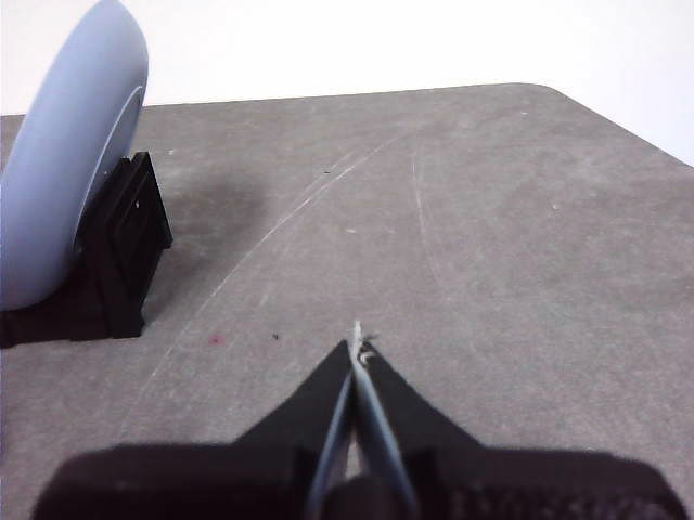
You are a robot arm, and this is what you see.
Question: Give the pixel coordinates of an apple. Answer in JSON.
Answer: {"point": null}

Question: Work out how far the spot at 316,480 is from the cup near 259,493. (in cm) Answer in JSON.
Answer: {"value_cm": null}

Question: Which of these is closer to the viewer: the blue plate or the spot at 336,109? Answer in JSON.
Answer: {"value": "blue plate"}

